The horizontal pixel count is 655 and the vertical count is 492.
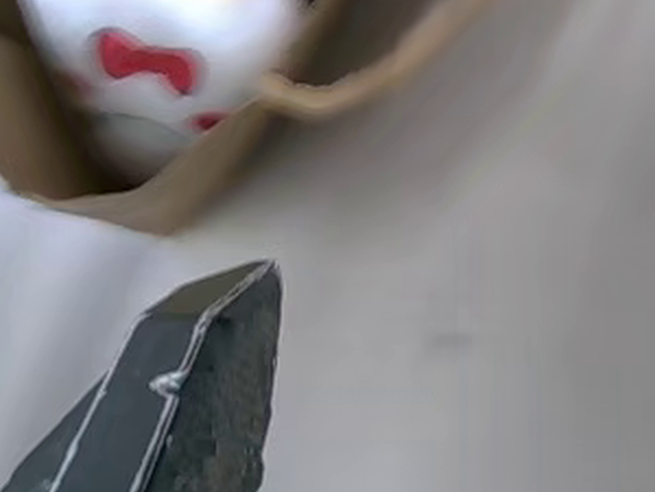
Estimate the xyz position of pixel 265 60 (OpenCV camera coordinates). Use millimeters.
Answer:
(-17, -51, 236)

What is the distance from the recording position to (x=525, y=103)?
0.688 ft

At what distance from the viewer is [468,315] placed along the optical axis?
19.4 cm

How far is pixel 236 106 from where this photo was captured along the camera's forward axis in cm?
24.3

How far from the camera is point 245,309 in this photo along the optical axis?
0.085 meters

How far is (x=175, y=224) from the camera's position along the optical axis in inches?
11.74

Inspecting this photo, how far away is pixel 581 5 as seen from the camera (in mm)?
207

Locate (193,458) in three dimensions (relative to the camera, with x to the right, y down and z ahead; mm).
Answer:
(-10, 17, 70)

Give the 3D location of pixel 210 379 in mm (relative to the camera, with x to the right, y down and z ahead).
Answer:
(-10, 11, 74)

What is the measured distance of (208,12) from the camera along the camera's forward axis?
0.763 ft

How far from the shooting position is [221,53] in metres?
0.235

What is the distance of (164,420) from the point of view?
67 millimetres
